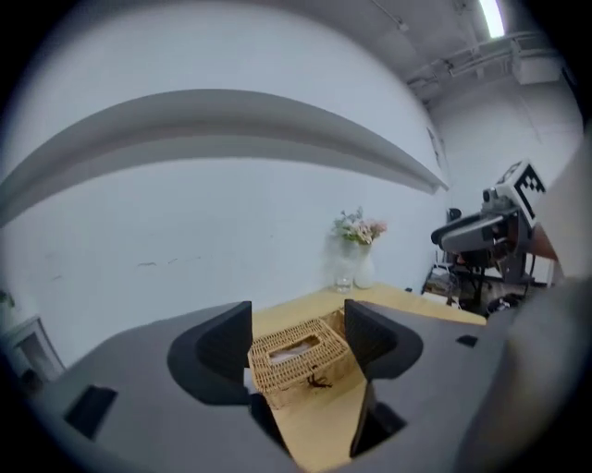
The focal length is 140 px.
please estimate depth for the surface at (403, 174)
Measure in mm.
It's roughly 991 mm from the lens.
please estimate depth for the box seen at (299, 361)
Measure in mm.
It's roughly 199 mm from the lens.
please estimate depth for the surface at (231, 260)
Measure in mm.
It's roughly 457 mm from the lens.
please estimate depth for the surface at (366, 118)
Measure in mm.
It's roughly 538 mm from the lens.
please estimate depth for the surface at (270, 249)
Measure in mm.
It's roughly 516 mm from the lens.
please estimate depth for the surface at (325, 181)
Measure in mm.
It's roughly 619 mm from the lens.
